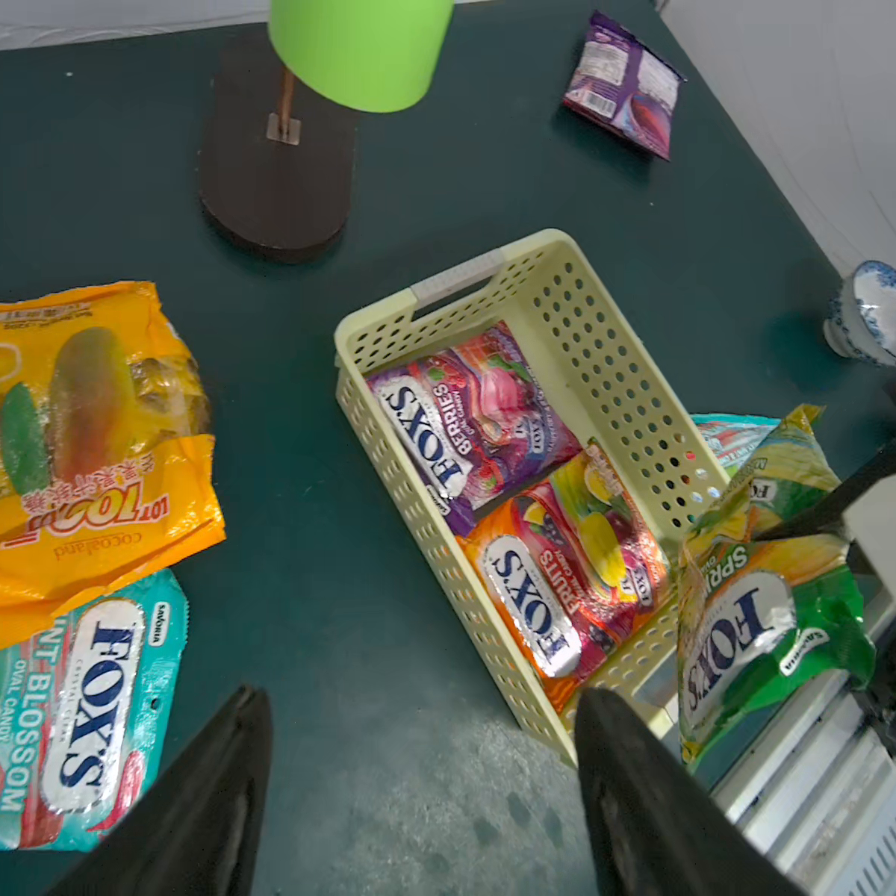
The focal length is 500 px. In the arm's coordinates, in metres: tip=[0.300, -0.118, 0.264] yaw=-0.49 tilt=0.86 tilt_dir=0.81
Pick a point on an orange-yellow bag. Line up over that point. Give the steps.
Orange-yellow bag: at (49, 434)
Going straight down, the gripper lands at: (310, 655)
Gap right in the image ~ -0.150 m
Gap up in the image ~ 0.108 m
Image right, in the arm's axes = (cos(yaw), sin(yaw)) = (cos(-0.49), sin(-0.49)) = (0.882, -0.471)
Image up, in the arm's axes = (-sin(yaw), cos(yaw)) = (0.471, 0.882)
Move = gap right * image right + gap up * image up = -0.150 * (0.882, -0.471) + 0.108 * (0.471, 0.882) = (-0.081, 0.166) m
Target = tip + move = (0.300, -0.118) + (-0.081, 0.166) = (0.219, 0.048) m
Distance to move = sqrt((-0.081)**2 + 0.166**2) = 0.185 m
Lined up to begin with (within 0.02 m)? 0.185 >= 0.02, so no
